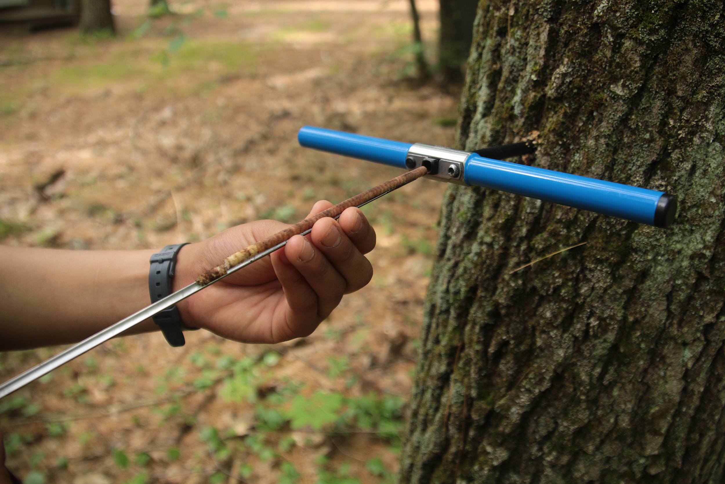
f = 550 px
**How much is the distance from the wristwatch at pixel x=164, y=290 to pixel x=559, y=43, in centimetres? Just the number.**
28.4

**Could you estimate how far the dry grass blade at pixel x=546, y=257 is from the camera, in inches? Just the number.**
12.8

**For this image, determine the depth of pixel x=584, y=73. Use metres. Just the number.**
0.297

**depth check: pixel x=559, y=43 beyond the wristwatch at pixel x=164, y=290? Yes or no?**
no

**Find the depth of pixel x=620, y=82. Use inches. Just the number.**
11.3

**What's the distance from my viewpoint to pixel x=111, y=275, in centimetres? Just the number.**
38.5

